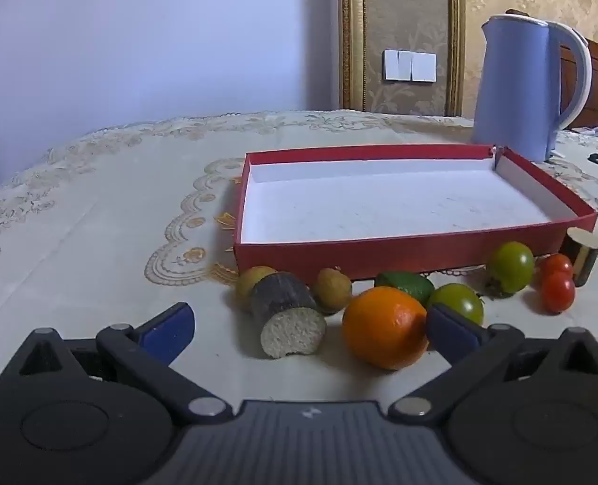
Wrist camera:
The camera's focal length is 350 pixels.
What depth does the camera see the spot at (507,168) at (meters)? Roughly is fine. about 0.38 meters
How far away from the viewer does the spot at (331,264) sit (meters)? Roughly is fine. about 0.23 meters
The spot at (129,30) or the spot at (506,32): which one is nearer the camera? the spot at (506,32)
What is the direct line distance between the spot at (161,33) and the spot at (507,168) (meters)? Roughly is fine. about 0.95 meters
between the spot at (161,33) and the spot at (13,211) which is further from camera the spot at (161,33)
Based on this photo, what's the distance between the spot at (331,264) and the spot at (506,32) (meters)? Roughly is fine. about 0.48 meters
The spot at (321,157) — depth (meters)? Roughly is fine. about 0.39 meters
